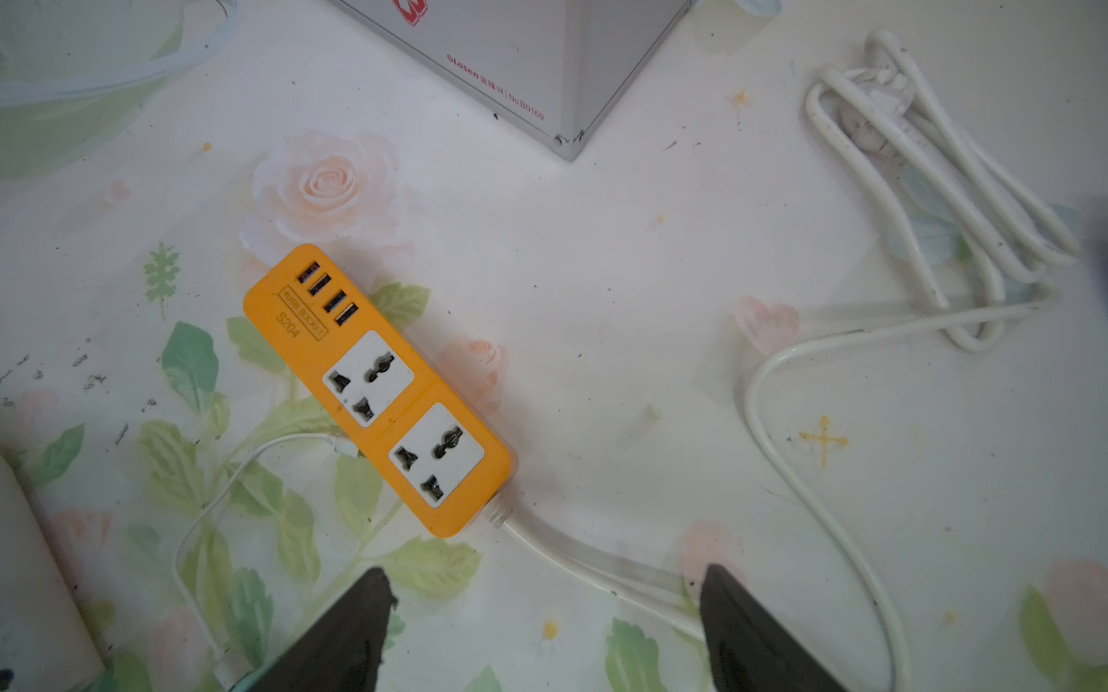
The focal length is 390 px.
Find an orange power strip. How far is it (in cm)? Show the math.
Pixel: (436, 452)
Edges: (266, 274), (483, 504)
Apparent size = sqrt((483 - 266)^2 + (504 - 274)^2) = 316 px
True size: about 15.7 cm
Distance = focal length * true size / apparent size = 390 * 15.7 / 316 = 19.4 cm
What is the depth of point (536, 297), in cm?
23.1
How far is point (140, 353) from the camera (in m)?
0.225
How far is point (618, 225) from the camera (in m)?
0.241
